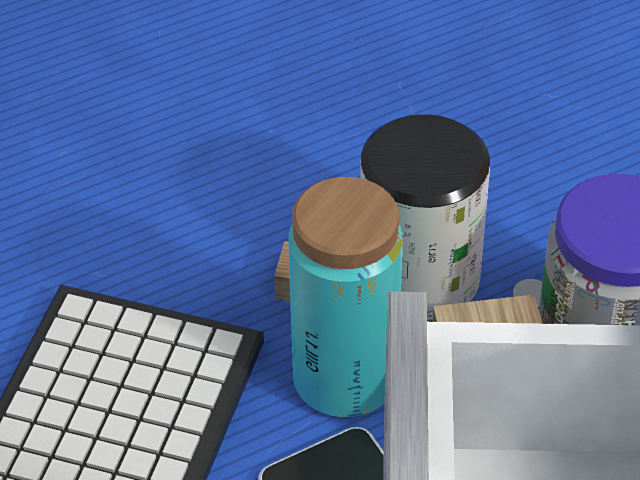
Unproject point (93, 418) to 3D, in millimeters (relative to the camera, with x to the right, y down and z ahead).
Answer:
(-128, 101, 1000)

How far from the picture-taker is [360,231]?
92.0 cm

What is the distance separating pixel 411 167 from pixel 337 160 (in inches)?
6.45

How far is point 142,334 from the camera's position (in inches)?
40.99

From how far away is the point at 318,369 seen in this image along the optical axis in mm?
986

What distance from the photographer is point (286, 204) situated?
1132 millimetres

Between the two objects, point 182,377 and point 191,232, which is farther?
point 191,232

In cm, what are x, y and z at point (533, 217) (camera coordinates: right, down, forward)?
(13.6, -1.4, 112.3)

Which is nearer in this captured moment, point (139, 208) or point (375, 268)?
point (375, 268)

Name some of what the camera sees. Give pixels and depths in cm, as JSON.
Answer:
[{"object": "can", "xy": [434, 201], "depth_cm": 98.5}]

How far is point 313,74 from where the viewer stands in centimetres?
121.4

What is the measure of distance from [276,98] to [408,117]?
19.1 centimetres

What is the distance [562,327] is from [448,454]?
0.200 feet

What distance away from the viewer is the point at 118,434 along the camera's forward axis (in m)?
0.992

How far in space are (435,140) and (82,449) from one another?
26.6 centimetres

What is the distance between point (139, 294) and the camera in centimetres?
108.3

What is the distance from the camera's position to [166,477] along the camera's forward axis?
0.972 meters

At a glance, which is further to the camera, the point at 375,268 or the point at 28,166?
the point at 28,166
